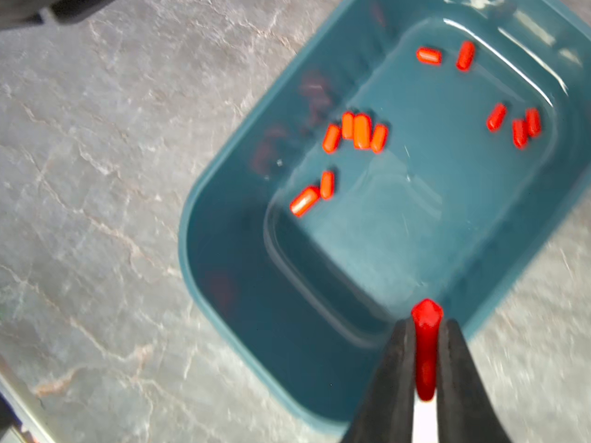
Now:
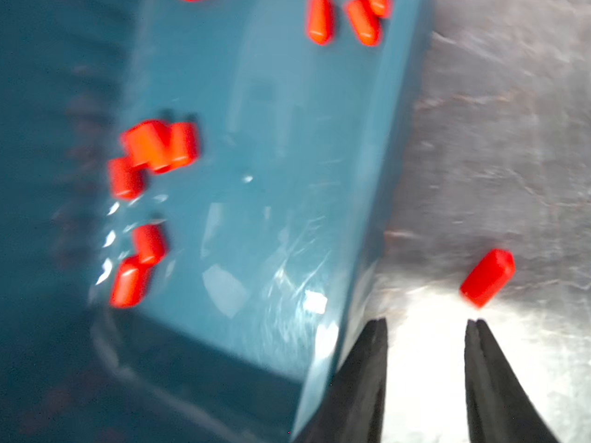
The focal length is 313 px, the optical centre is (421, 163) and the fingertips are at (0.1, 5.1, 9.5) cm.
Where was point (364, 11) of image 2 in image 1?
[522, 128]
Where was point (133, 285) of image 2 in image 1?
[308, 205]
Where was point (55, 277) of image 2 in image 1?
[256, 175]
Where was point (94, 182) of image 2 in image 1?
[312, 131]
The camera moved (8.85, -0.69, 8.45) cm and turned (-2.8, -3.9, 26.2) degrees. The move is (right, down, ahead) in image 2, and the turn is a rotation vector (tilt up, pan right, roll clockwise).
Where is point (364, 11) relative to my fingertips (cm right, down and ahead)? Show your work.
In image 1: (522, 128)
Lens distortion: small
Without the rotation = (522, 128) rotated by (2.8, 3.9, -26.2) degrees = (516, 65)
Parallax in x = 516 - 364 = 152 px
Pixels from centre = 516 - 421 = 95 px
Depth = (focal length * move right - pixels from centre * move ahead) / parallax = (313 * 8.85 - 95 * 8.45) / 152 = (2770.05 - 802.75) / 152 = 1967.3 / 152 = 12.9 cm
Right of the camera ~ -2.4 cm
Down from the camera ~ -5.9 cm
From the fingertips = (right, down, depth) - fingertips = (-2.4, -5.9, 12.9) - (0.1, 5.1, 9.5) = (-2.5, -11.0, 3.4) cm
Between the fingers? no
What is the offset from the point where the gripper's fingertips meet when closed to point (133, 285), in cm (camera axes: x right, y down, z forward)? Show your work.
In image 1: (308, 205)
Lens distortion: small
Without the rotation = (308, 205) rotated by (2.8, 3.9, -26.2) degrees = (357, 229)
Parallax in x = 357 - 133 = 224 px
Pixels from centre = 357 - 421 = -64 px
Depth = (focal length * move right - pixels from centre * move ahead) / parallax = (313 * 8.85 - (-64) * 8.45) / 224 = (2770.05 - (-540.8)) / 224 = 3310.85 / 224 = 14.8 cm
Right of the camera ~ -13.7 cm
Down from the camera ~ 5.4 cm
From the fingertips = (right, down, depth) - fingertips = (-13.7, 5.4, 14.8) - (0.1, 5.1, 9.5) = (-13.8, 0.3, 5.3) cm
Between the fingers? no
